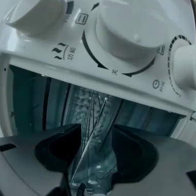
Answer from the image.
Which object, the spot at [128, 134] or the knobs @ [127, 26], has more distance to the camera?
spot at [128, 134]
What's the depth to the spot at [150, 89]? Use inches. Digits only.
1.8
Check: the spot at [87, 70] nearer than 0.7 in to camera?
No
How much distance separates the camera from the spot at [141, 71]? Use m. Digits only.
0.041
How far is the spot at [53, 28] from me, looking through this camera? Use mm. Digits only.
31
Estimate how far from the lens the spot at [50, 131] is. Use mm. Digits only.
67
